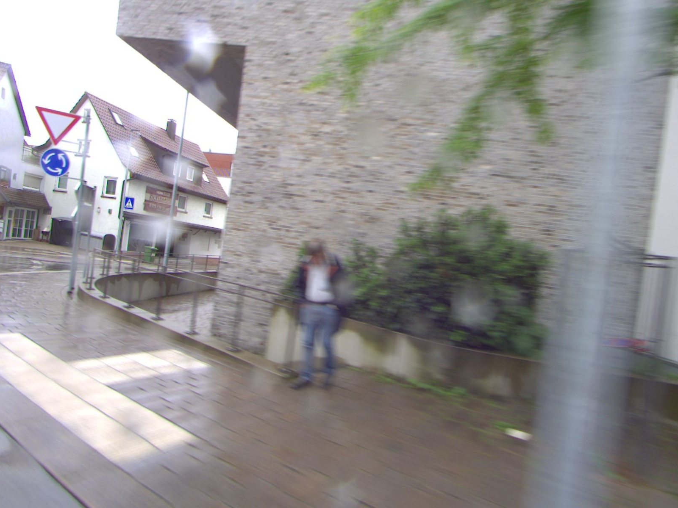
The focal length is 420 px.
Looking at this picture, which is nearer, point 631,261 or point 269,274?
point 631,261

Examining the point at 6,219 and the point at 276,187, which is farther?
the point at 6,219

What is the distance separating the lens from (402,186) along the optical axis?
8050mm

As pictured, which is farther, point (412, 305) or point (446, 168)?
point (412, 305)

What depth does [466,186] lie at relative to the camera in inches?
309

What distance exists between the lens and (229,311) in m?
8.63

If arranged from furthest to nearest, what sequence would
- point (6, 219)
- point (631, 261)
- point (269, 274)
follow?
1. point (6, 219)
2. point (269, 274)
3. point (631, 261)

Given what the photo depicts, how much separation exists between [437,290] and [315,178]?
165 inches

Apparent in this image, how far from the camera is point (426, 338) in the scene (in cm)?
514

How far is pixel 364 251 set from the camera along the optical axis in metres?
6.97

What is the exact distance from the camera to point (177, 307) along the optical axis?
1366cm

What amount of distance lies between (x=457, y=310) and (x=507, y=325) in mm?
601

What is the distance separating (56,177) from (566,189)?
10503mm

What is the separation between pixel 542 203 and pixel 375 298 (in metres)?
3.99

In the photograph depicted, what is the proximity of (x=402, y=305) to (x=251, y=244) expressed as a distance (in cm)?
427

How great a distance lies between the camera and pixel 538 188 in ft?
25.0

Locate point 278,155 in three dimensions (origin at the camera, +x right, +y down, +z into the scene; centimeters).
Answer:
(-121, -190, 855)

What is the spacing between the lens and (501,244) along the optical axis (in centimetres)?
597

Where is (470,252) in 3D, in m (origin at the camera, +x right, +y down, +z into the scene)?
(1.67, -0.02, 5.22)

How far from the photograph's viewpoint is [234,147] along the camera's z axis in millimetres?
8577

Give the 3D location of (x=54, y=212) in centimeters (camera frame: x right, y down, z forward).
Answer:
(-1996, -280, 3055)

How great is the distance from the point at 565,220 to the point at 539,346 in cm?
335

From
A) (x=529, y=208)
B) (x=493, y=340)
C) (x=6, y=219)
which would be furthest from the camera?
(x=6, y=219)
